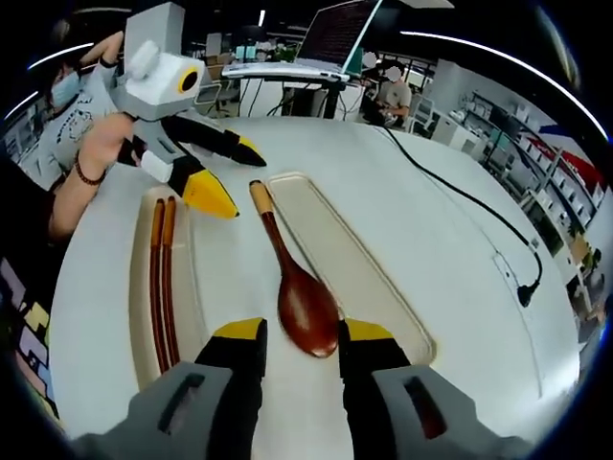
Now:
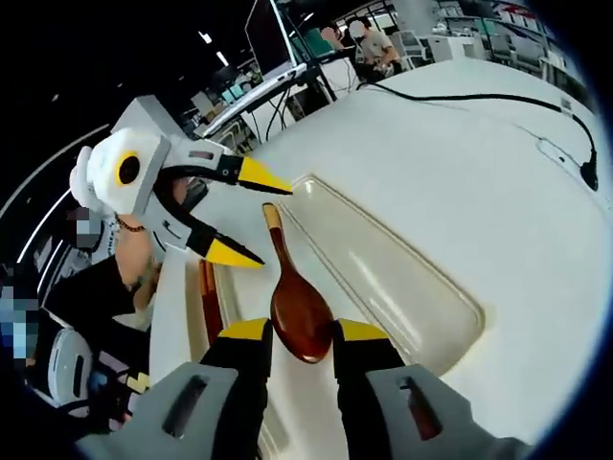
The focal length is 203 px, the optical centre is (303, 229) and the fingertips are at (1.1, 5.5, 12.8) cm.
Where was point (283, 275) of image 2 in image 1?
[287, 269]
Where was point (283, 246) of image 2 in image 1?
[280, 237]
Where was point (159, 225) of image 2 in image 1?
[152, 137]
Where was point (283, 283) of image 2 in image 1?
[289, 277]
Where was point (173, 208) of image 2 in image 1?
[178, 131]
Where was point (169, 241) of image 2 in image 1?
[154, 151]
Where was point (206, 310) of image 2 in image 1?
[154, 267]
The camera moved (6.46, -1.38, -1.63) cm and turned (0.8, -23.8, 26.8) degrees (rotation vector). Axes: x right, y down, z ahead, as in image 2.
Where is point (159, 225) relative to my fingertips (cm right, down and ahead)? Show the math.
Same point in image 1: (152, 137)
Lens distortion: noticeable, but triangulation still works here
With the camera's turn undone = (152, 137) rotated by (-0.8, 23.8, -26.8) degrees = (237, 203)
Disparity in x = 237 - 159 = 78 px
Pixels from centre = 237 - 303 = -66 px
Depth = (focal length × move right - pixels from centre × move ahead) / disparity = (203 × 6.46 - (-66) × (-1.63)) / 78 = (1311.38 - 107.58) / 78 = 1203.8 / 78 = 15.4 cm
Right of the camera ≈ -13.4 cm
Down from the camera ≈ -0.4 cm
Offset = (right, down, depth) - fingertips = (-13.4, -0.4, 15.4) - (1.1, 5.5, 12.8) = (-14.5, -5.9, 2.6) cm
Would the fingertips close on that exact spot? no
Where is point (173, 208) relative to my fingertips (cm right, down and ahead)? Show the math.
Same point in image 1: (178, 131)
Lens distortion: noticeable, but triangulation still works here
With the camera's turn undone = (178, 131) rotated by (-0.8, 23.8, -26.8) degrees = (250, 188)
Disparity in x = 250 - 173 = 77 px
Pixels from centre = 250 - 303 = -53 px
Depth = (focal length × move right - pixels from centre × move ahead) / disparity = (203 × 6.46 - (-53) × (-1.63)) / 77 = (1311.38 - 86.39) / 77 = 1224.99 / 77 = 15.9 cm
Right of the camera ≈ -12.0 cm
Down from the camera ≈ -2.0 cm
Offset = (right, down, depth) - fingertips = (-12.0, -2.0, 15.9) - (1.1, 5.5, 12.8) = (-13.1, -7.5, 3.1) cm
Would the fingertips close on that exact spot? no
